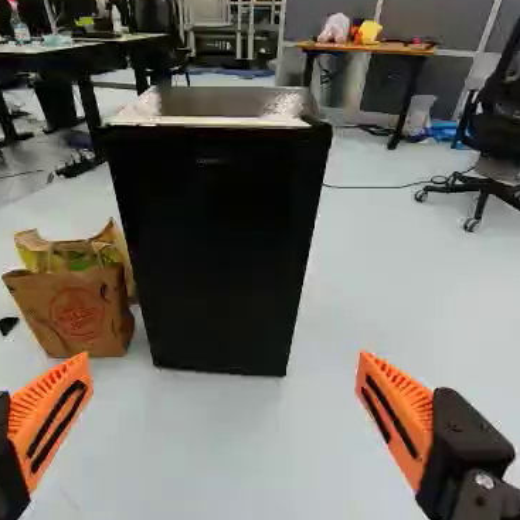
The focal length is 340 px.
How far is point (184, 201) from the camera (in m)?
0.733
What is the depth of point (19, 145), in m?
2.918
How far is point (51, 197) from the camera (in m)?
2.127
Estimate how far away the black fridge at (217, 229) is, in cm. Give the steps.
Physical size: about 43.7 cm
Edges: (122, 227), (312, 232)
Size in pixels = sqrt((312 - 122)^2 + (232 - 227)^2) = 190 px
Depth = focal length * physical size / size in pixels = 340 * 43.7 / 190 = 78.2 cm
